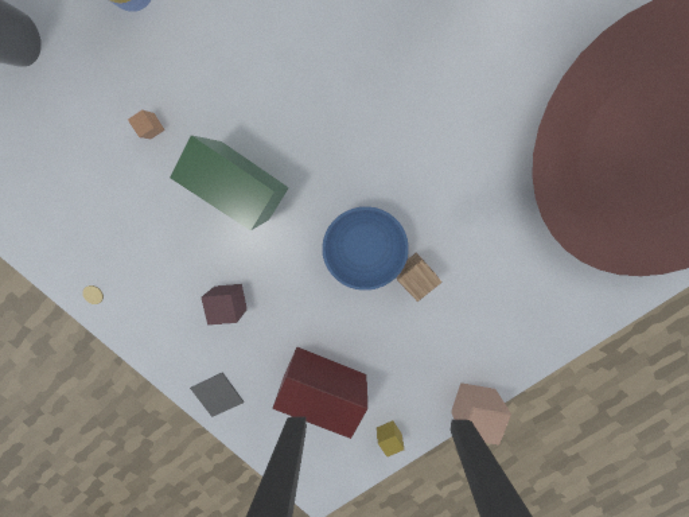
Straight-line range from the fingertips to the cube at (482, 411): 272 mm.
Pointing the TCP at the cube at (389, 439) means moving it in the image down.
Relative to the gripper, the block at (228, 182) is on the left.
